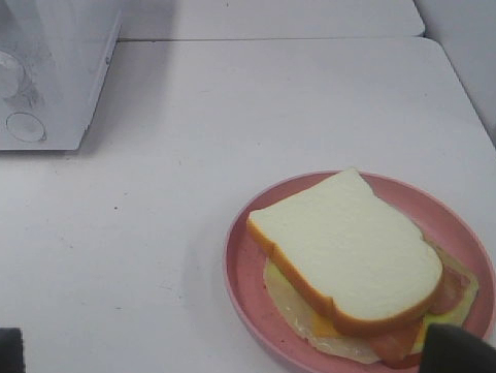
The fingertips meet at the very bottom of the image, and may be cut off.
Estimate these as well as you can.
### Is the gripper currently to the right of the round pink plate located at (x=248, y=296), so that it must move left? Answer yes or no.
No.

### Suppose you drive the end effector forward by 30 centimetres. Would you still come up short of the sandwich located at (x=344, y=254)? Answer yes or no.
No.

### How far does the TCP still need to travel forward to reach the level of the round pink plate located at (x=248, y=296) (cm)? Write numbers in words.
Twenty-seven centimetres.

### How much do the fingers need to go left or right to get in line with the sandwich located at (x=344, y=254) (cm)? Write numbers in words.
Ten centimetres to the right.

